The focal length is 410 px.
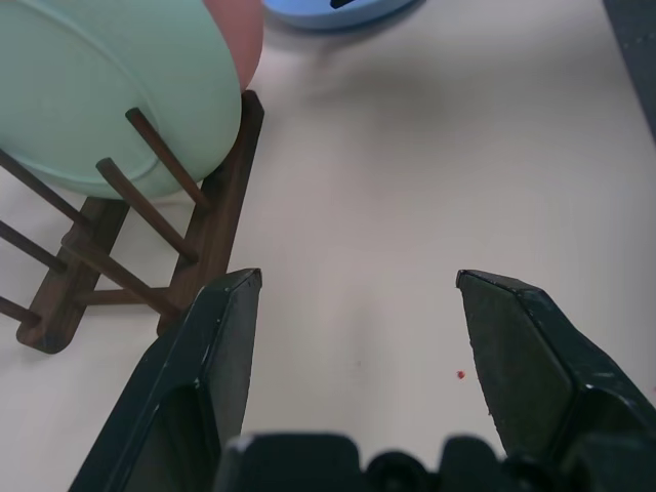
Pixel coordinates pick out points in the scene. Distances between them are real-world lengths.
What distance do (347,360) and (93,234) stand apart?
201 mm

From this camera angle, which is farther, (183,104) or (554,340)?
(183,104)

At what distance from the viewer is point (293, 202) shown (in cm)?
27.2

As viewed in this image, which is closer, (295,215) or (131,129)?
(131,129)

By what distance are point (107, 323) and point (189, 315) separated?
0.224 meters

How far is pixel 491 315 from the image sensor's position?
0.086 m

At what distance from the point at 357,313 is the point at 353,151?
12.1 centimetres

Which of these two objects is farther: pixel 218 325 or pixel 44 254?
pixel 44 254

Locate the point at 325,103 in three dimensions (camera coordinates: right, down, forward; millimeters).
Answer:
(-2, -114, 317)

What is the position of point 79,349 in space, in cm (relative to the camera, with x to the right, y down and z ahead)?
(-15.7, 6.4, 25.3)

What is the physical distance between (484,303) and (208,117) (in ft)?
0.573

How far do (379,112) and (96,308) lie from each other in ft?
0.782

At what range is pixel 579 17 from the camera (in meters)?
0.293

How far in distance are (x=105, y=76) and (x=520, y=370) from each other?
0.202 meters

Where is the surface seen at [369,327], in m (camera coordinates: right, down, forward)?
(0.021, 0.041, 0.209)

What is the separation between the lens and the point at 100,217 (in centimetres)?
28.9

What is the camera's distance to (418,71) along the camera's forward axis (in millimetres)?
307

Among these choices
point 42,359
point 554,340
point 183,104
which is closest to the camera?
point 554,340

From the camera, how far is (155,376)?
0.061 m

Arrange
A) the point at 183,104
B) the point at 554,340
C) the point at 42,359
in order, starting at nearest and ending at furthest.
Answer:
the point at 554,340
the point at 183,104
the point at 42,359

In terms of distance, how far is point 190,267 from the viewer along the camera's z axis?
0.780 feet

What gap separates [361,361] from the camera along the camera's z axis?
0.201 metres

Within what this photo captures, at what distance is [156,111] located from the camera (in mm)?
198
